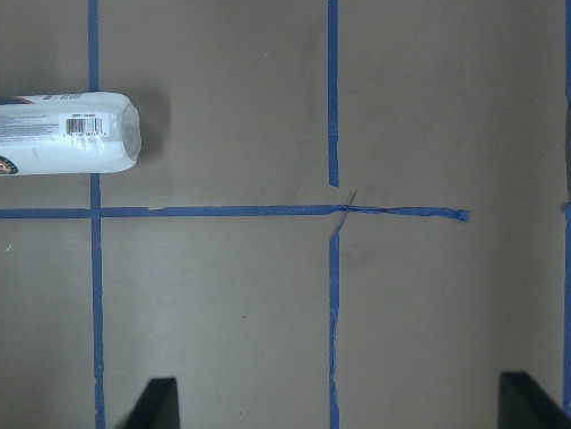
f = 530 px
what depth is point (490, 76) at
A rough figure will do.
It's 517mm away.
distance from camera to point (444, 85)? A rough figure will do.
It's 519mm away.
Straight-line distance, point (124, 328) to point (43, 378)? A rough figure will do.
Roughly 100mm.
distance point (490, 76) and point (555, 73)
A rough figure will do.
65mm
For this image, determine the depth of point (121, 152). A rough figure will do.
473mm or so.
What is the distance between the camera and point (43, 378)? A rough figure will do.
I'd say 552mm.
